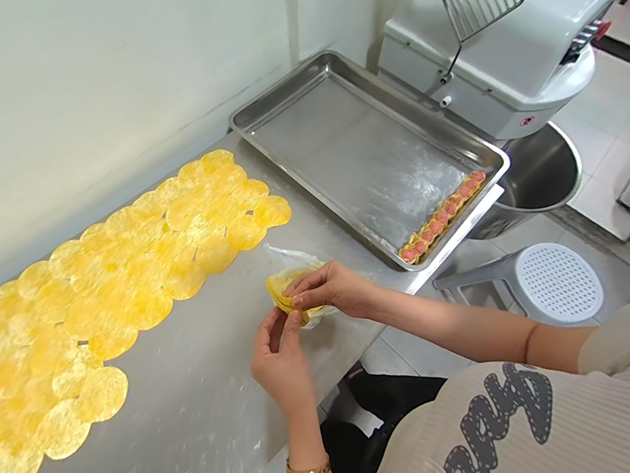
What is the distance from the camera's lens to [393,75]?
898 mm

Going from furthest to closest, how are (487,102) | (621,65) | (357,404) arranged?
(621,65)
(357,404)
(487,102)

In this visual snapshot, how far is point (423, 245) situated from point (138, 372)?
593mm

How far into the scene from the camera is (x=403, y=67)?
85.1cm

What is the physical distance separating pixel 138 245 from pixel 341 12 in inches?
31.35

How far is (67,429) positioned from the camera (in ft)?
1.515

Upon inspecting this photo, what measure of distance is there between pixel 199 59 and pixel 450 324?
0.717 meters

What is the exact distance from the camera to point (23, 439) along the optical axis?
0.455 m

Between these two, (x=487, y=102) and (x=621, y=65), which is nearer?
(x=487, y=102)

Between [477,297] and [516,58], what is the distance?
105.4 centimetres

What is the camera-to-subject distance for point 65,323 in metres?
0.527

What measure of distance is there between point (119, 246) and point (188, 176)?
217mm

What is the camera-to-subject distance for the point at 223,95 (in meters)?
0.685

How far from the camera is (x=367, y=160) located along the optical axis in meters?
0.686

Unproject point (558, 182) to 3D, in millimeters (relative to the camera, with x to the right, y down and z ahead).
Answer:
(909, -202, 1022)

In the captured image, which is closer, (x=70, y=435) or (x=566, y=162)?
(x=70, y=435)

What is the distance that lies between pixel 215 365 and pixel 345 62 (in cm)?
82.2

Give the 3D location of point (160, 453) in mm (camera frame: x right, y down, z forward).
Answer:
(-255, 357, 452)

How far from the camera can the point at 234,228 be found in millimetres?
611

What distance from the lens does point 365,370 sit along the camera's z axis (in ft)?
3.890

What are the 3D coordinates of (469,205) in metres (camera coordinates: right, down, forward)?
(0.345, -0.070, 0.613)

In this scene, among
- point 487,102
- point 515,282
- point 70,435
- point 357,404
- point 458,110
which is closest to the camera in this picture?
point 70,435
